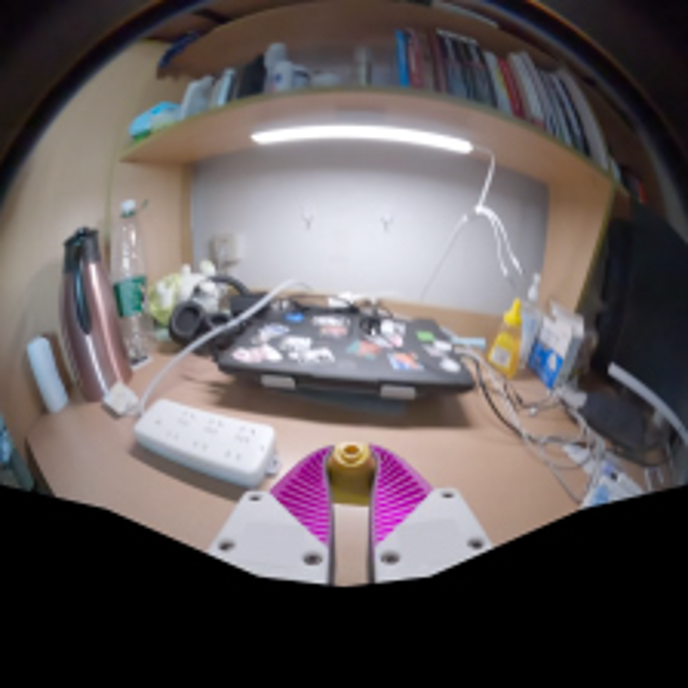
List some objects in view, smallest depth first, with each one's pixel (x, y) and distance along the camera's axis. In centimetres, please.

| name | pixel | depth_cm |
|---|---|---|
| white power strip | [210, 443] | 24.4 |
| clear plastic water bottle | [127, 241] | 35.2 |
| black laptop with stickers | [311, 348] | 39.4 |
| yellow glue bottle | [505, 348] | 44.2 |
| black headphones | [188, 320] | 49.4 |

